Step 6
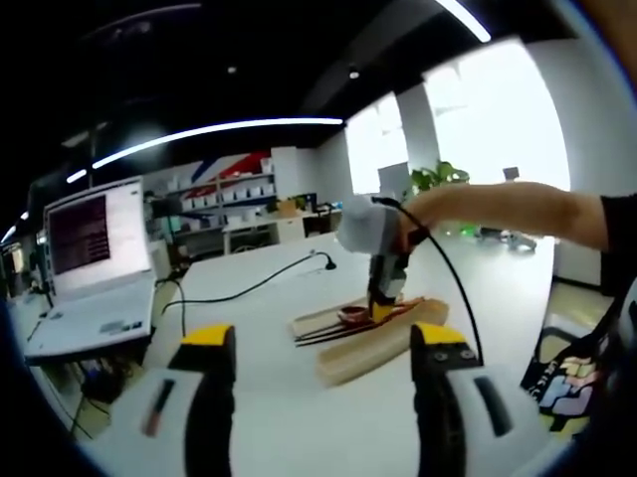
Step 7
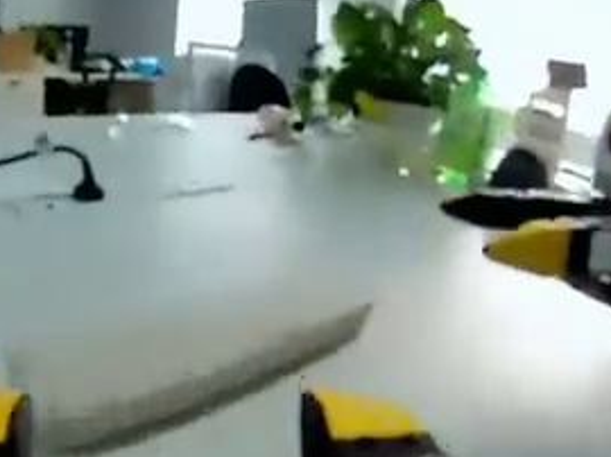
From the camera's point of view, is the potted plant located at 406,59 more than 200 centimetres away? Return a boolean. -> False
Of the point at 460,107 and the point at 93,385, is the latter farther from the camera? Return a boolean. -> False
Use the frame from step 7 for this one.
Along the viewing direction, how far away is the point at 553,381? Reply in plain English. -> The point at 553,381 sits 30 centimetres from the camera.
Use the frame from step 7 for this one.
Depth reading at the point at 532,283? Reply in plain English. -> The point at 532,283 sits 47 centimetres from the camera.
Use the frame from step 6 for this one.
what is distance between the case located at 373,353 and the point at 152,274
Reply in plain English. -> Measured point to point, the case located at 373,353 and the point at 152,274 are 46 centimetres apart.
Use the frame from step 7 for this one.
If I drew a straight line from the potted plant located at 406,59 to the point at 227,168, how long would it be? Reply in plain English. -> A string stretched from the potted plant located at 406,59 to the point at 227,168 would measure 45 centimetres.
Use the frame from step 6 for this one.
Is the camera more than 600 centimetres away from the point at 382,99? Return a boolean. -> False
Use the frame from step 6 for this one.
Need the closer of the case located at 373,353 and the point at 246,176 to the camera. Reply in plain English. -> In the comparison between the case located at 373,353 and the point at 246,176, the closer to the camera is the case located at 373,353.
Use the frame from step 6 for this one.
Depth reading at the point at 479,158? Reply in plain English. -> The point at 479,158 sits 182 centimetres from the camera.
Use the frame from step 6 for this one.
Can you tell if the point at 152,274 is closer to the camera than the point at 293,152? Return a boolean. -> True
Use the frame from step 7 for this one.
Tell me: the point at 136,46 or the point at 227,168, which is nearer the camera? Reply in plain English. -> In the depth comparison of the point at 136,46 and the point at 227,168, the closer one is the point at 227,168.
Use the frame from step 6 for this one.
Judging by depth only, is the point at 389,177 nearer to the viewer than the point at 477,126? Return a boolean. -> False
